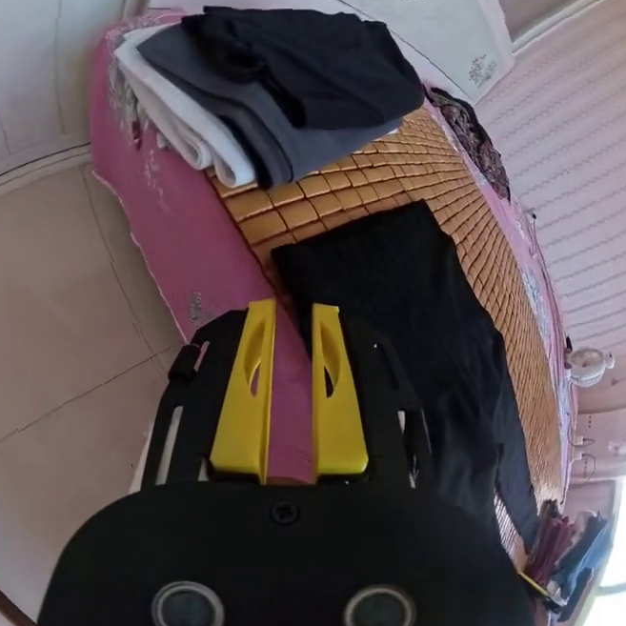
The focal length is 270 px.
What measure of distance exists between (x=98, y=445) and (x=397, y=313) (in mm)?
662

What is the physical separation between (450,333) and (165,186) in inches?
14.64

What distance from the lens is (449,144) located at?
2.207 ft

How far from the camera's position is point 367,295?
249 millimetres

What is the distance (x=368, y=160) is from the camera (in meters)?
0.33

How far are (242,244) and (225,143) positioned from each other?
81 millimetres

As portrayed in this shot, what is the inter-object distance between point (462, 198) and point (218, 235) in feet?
1.92

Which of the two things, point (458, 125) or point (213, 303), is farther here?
point (458, 125)

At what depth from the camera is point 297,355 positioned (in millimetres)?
214

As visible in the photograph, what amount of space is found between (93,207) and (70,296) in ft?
0.85

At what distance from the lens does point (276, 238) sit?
8.42 inches

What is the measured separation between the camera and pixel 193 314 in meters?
0.34

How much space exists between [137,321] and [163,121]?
1.705ft

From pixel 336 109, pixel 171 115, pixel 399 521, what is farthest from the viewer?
pixel 336 109

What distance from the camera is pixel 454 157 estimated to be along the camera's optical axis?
2.116 feet

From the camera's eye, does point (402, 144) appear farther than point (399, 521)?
Yes

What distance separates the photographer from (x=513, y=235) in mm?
850

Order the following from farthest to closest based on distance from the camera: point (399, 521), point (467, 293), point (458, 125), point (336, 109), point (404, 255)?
point (458, 125), point (467, 293), point (404, 255), point (336, 109), point (399, 521)

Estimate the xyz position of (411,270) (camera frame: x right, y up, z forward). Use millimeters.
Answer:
(116, 50, 303)

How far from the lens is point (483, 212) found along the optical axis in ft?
2.10

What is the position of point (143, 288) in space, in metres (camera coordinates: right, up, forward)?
(-0.423, 0.059, 0.585)

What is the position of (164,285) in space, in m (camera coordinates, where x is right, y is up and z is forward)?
(-0.250, 0.045, 0.406)
